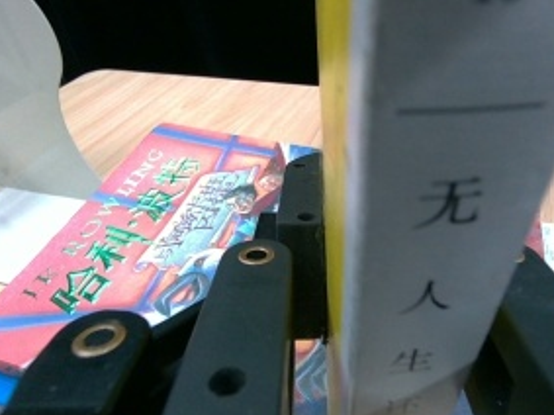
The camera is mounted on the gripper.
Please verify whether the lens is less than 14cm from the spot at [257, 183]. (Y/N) N
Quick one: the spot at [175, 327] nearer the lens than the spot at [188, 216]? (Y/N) Y
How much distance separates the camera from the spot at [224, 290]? about 6.9cm
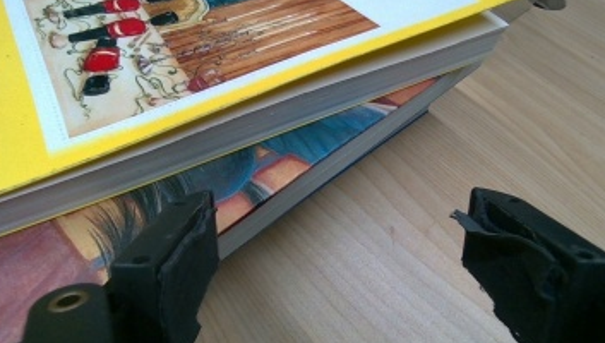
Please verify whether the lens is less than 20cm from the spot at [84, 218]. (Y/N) Y
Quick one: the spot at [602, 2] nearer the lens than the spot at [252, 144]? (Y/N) N
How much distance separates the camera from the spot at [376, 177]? about 19.5cm
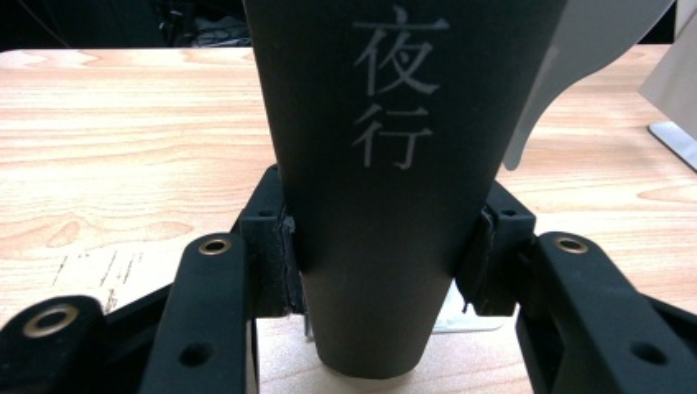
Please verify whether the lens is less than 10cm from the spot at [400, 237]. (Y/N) Y
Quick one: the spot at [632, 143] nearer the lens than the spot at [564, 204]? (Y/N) N
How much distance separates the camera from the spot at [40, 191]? about 18.4cm
